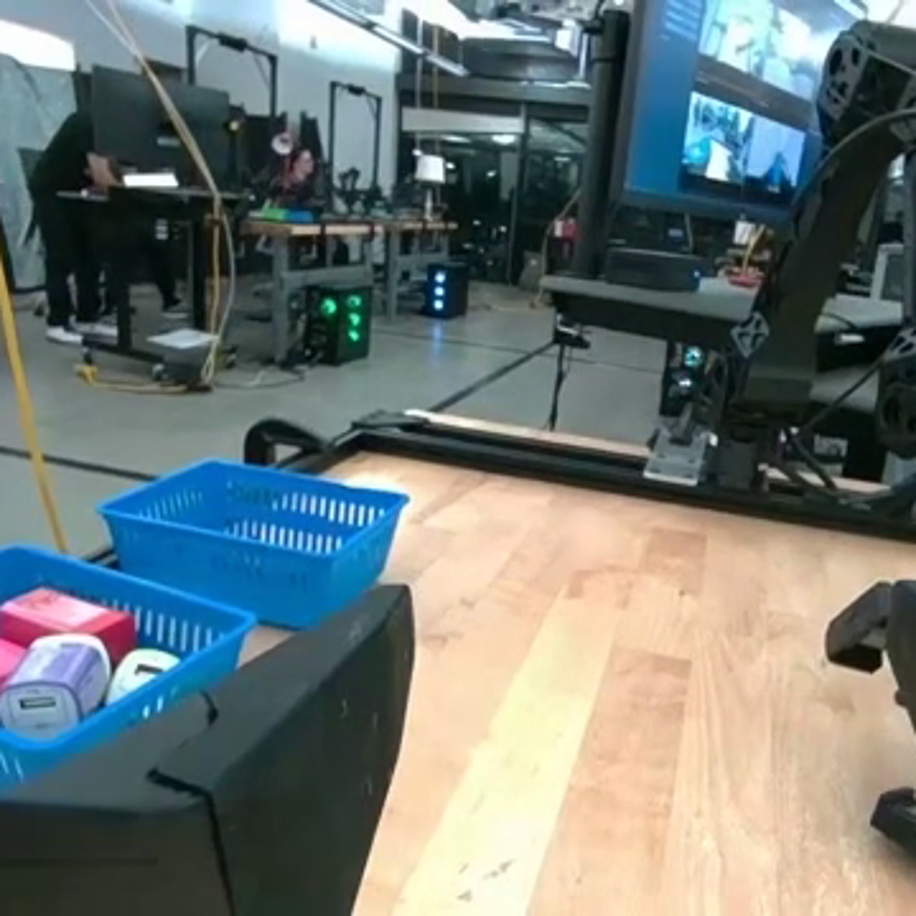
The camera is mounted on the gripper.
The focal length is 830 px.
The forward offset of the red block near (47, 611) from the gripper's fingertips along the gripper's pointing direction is 22.7 cm.
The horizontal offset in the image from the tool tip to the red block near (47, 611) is 24.8 cm to the left.
